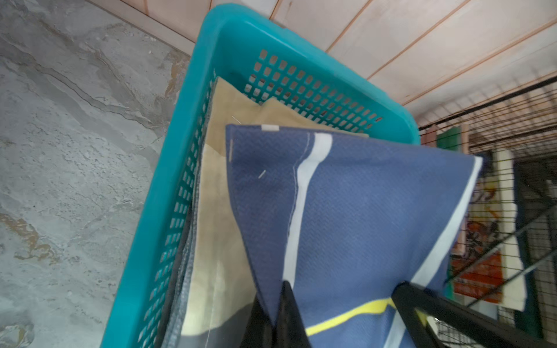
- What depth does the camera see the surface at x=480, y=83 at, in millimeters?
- 242 mm
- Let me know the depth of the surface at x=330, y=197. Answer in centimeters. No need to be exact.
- 10 cm
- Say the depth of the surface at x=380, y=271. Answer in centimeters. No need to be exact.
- 12 cm
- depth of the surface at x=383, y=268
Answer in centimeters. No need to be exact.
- 12 cm
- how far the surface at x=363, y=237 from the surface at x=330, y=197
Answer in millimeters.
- 36 mm
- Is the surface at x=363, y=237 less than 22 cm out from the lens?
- yes
